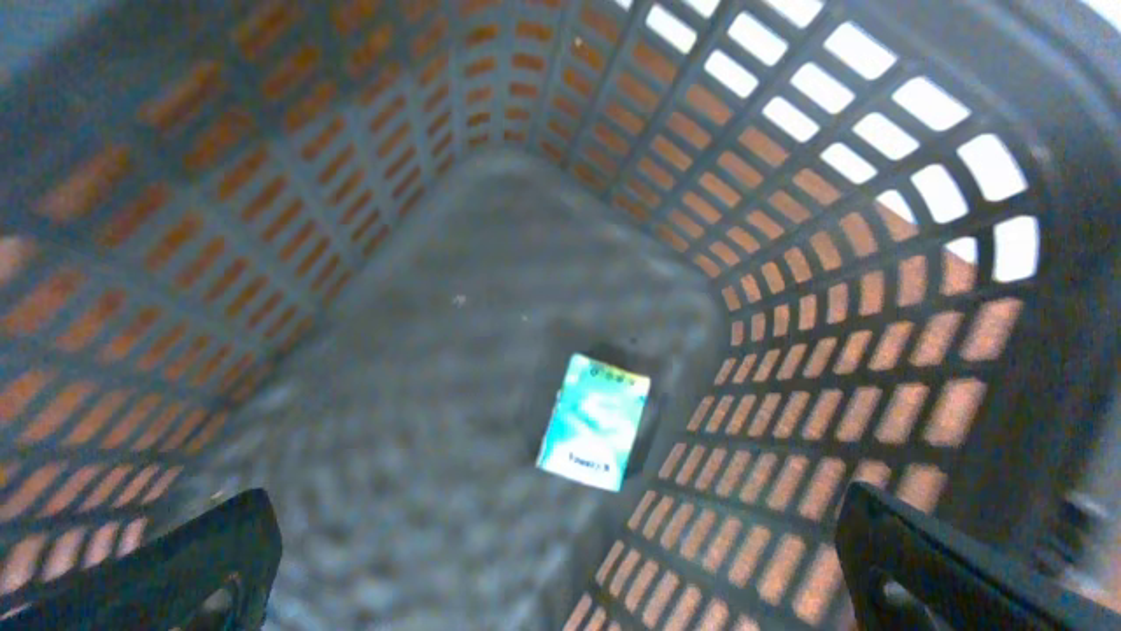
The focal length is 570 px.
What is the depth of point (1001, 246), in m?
0.211
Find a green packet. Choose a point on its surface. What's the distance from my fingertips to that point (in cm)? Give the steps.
Where the fingertips would meet: pixel (555, 518), depth ≈ 9.5 cm
Green packet: pixel (601, 397), depth ≈ 35.7 cm
Ahead = object depth - fingertip depth = 35.7 - 9.5 = 26.2 cm
Right of the fingertips ≈ 2.6 cm
Down from the fingertips ≈ 1.6 cm
Straight-line distance = √(ahead² + right² + down²) = √(26.2² + 2.6² + 1.6²) = 26.4 cm
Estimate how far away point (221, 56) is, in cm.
19.3
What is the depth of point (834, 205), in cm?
30.6
